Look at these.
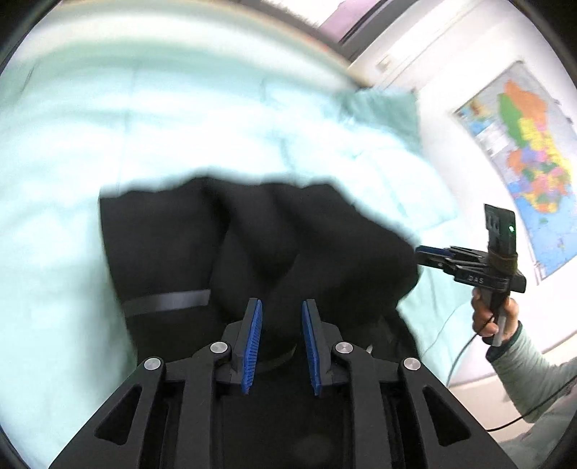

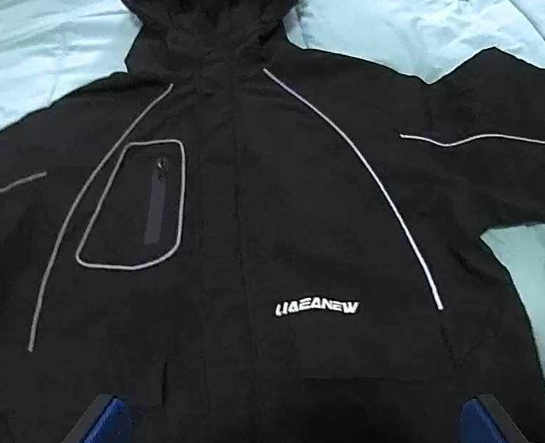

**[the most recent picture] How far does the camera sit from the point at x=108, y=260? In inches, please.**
15.9 inches.

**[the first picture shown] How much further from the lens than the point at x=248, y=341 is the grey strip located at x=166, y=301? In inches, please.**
3.3 inches.

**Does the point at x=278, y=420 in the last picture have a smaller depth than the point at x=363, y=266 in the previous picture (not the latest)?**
No.

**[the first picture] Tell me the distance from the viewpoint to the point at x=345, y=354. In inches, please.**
2.8 inches.

